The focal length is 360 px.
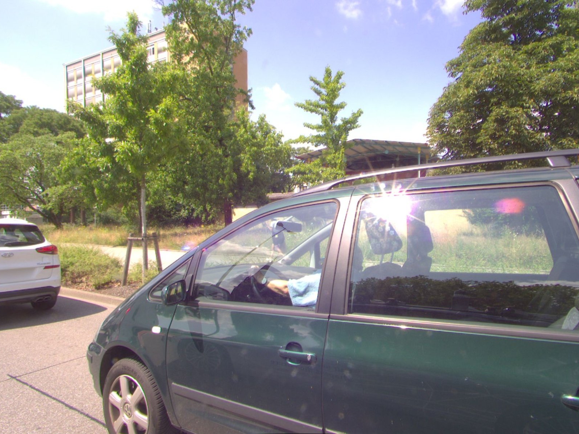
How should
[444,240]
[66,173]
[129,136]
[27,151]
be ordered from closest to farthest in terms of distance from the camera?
[444,240] → [129,136] → [66,173] → [27,151]

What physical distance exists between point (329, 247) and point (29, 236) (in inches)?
261

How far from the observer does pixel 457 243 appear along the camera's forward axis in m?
1.38

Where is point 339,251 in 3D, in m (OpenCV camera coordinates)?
(0.31, 0.21, 2.18)

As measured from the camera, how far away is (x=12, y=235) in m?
6.37

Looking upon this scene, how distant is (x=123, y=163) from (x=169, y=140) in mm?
1170

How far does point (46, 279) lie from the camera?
6006 millimetres

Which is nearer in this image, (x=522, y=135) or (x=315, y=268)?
(x=315, y=268)

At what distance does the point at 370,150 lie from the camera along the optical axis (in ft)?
159

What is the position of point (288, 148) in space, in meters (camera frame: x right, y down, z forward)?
(-0.02, -3.24, 17.70)

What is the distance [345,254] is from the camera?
7.29ft

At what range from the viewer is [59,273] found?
20.4 ft

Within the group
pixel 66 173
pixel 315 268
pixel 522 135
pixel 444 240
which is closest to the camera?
pixel 444 240

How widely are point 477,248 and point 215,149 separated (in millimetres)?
8259

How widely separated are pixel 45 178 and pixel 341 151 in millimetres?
28682

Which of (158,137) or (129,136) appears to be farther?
(129,136)

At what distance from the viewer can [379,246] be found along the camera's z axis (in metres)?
1.69

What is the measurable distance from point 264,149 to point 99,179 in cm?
894

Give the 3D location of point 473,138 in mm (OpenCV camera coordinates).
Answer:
(7226, -2947, 13822)

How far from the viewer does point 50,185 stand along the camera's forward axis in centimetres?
3130

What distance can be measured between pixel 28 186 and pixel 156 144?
29280 mm

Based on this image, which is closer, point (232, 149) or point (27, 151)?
point (232, 149)

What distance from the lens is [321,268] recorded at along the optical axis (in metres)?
3.50
